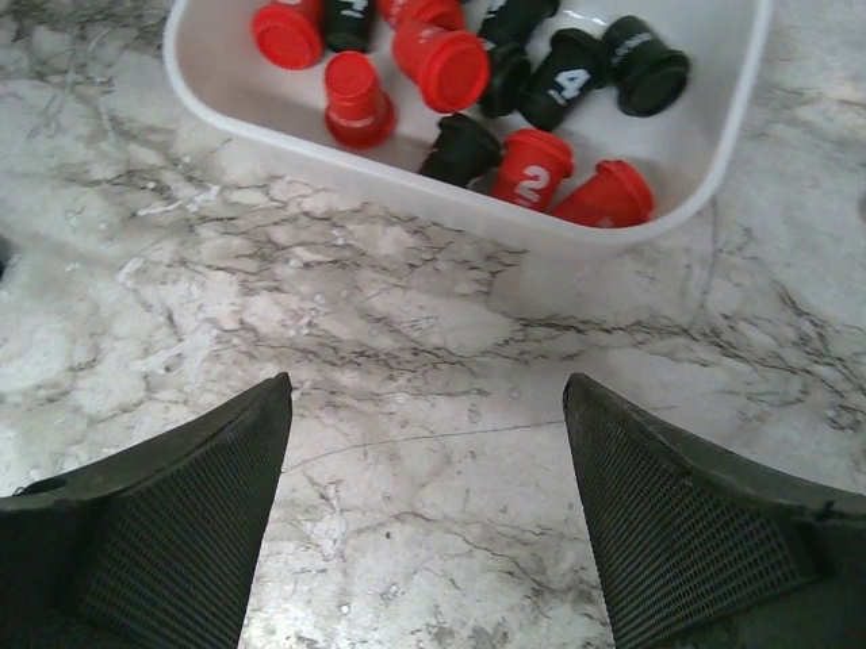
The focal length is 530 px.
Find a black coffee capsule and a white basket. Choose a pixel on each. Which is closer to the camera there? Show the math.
Black coffee capsule: pixel (651, 70), depth ≈ 24.7 cm
White basket: pixel (268, 104), depth ≈ 29.0 cm
Depths: 24.7 < 29.0
Answer: black coffee capsule
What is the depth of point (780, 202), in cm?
26.6
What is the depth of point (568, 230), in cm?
20.1
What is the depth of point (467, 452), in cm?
25.2
